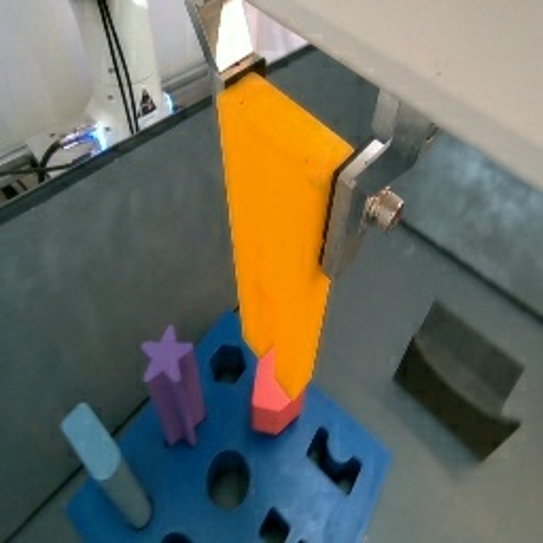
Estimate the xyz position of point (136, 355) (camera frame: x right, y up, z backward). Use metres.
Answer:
(-0.157, -0.075, -0.405)

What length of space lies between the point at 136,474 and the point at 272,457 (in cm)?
13.4

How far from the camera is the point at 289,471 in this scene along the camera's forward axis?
32.9 cm

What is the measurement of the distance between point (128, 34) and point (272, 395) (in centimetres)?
45.5

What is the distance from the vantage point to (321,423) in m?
0.355

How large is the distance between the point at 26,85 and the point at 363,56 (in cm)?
91.2

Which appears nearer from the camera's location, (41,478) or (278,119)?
(278,119)

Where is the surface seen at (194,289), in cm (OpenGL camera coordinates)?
(-9.6, -1.6, -44.7)

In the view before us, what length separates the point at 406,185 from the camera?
1.962 feet

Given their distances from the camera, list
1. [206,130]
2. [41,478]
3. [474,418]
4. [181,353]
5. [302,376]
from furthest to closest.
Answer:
[206,130], [474,418], [41,478], [181,353], [302,376]

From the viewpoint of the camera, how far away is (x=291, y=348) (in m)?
0.187

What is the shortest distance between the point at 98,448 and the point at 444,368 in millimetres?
416

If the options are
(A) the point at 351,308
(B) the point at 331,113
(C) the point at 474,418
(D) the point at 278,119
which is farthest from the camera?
(B) the point at 331,113

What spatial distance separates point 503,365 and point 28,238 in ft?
1.883

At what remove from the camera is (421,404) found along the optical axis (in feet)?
1.384

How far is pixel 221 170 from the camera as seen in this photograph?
0.475 metres

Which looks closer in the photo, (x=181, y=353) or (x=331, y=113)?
(x=181, y=353)

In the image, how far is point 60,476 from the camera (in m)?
0.355

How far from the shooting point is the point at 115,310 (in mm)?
392

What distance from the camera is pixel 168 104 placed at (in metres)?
0.602

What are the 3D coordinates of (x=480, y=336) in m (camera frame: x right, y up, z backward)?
(0.287, -0.062, -0.438)

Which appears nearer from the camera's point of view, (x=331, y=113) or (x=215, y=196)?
(x=215, y=196)

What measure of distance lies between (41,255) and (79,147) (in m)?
0.311
